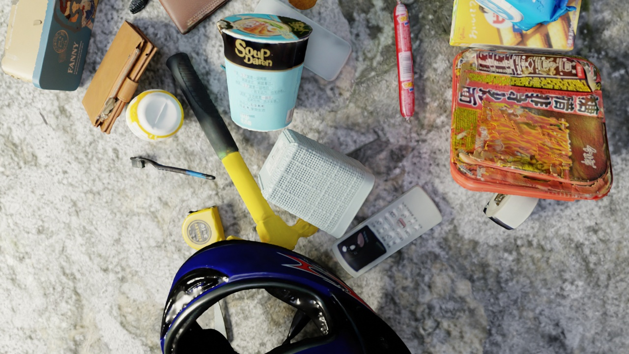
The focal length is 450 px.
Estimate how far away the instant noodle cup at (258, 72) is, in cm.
54.9
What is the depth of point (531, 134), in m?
0.47
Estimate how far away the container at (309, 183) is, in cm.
55.5
